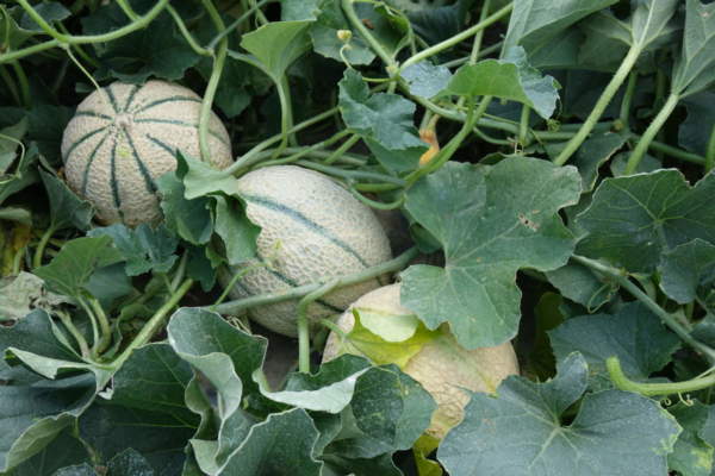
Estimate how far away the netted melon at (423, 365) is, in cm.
63.0
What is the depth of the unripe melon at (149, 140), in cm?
64.5
